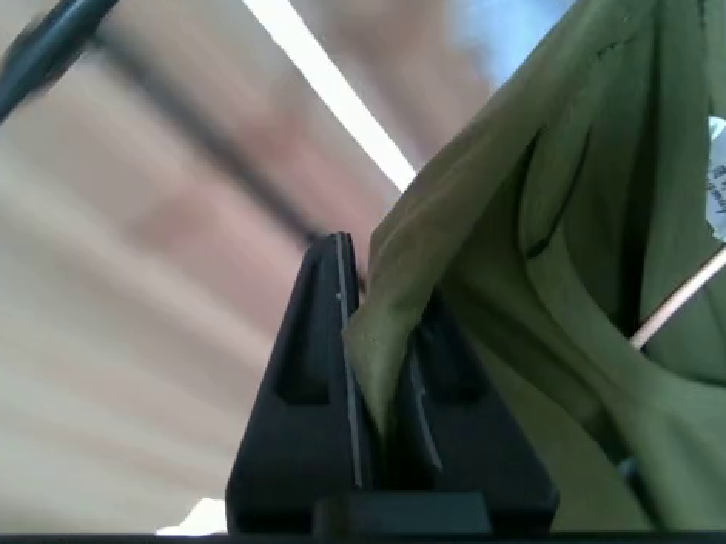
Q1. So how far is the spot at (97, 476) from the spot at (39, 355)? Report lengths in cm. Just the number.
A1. 47.2

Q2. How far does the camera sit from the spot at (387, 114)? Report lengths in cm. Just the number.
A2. 76.5

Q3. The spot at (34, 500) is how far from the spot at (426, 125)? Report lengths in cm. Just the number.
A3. 133.1

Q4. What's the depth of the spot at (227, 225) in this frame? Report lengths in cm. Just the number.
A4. 82.9

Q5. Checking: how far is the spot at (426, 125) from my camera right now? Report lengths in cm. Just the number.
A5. 78.8

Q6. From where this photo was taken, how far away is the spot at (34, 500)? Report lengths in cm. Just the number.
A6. 122.5

